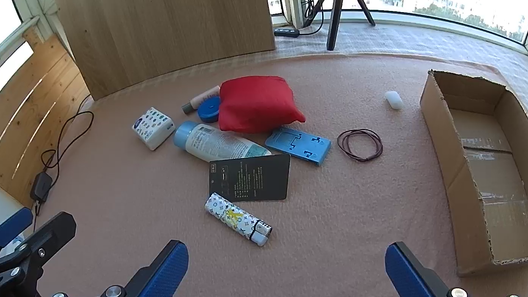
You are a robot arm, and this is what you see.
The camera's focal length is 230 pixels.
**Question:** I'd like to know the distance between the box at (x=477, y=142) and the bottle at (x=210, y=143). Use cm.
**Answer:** 36.5 cm

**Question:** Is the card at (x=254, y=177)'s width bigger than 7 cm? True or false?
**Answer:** false

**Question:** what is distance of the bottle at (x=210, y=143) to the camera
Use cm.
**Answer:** 27.3 cm

